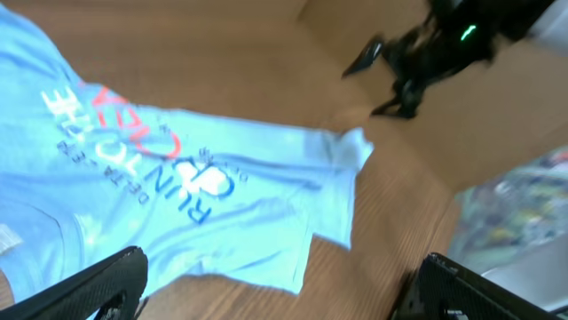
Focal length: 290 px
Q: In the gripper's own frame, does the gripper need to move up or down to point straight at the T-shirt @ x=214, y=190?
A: down
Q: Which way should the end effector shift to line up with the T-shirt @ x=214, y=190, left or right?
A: left
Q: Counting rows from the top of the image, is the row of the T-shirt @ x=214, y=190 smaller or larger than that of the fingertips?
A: smaller
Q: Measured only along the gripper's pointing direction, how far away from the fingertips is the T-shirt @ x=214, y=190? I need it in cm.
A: 30 cm
